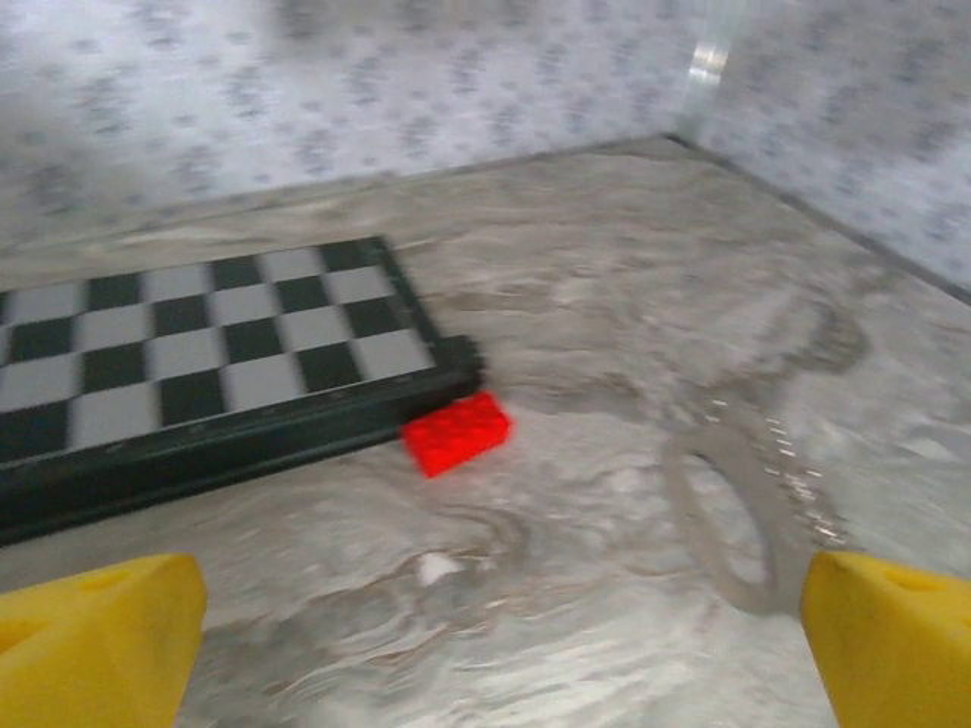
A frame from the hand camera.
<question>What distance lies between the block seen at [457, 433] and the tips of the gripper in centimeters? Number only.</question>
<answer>27.4</answer>
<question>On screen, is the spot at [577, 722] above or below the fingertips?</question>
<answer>below</answer>
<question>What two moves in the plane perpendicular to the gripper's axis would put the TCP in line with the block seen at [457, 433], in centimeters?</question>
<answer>left by 2.6, down by 12.4</answer>
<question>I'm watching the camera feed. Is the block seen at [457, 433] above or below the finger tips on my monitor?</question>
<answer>above</answer>
